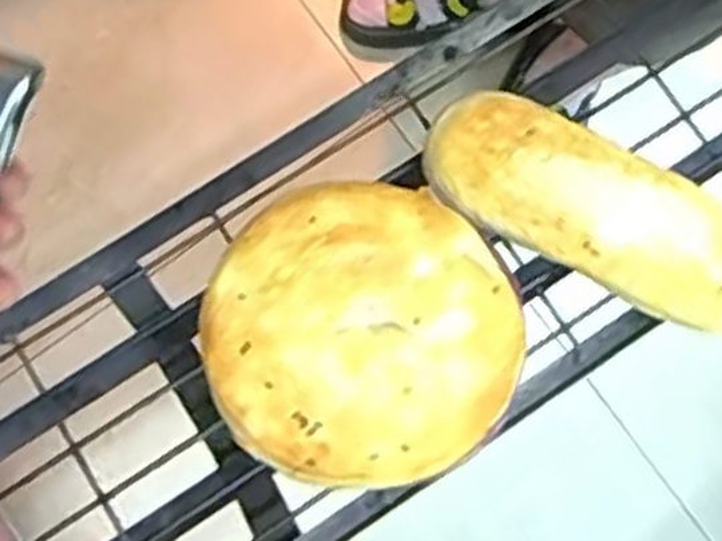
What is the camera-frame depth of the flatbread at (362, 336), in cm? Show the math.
Opposite edges: (198, 336), (526, 336)
True size across the line of sight ≈ 12.3 cm
Size in pixels = 526 - 198 = 328 px
Focal length ≈ 990 px
Distance from the camera = focal length × true size / size in pixels = 990 × 12.3 / 328 = 37.1 cm
